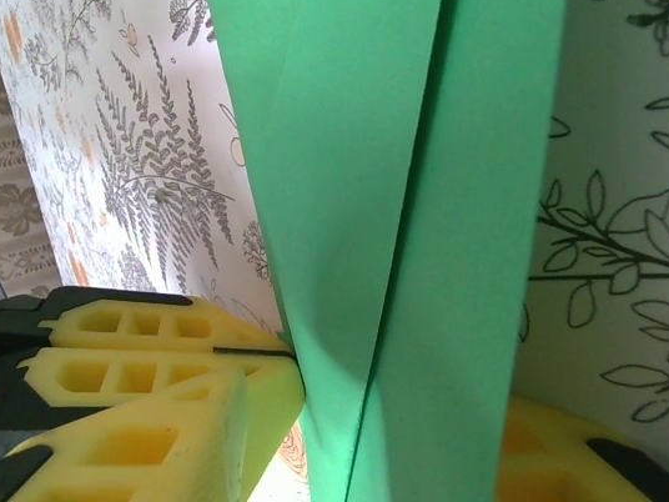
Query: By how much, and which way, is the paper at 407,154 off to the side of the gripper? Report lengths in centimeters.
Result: 1.2 to the right
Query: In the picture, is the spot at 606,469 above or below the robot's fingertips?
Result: below
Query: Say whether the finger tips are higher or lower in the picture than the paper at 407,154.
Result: lower
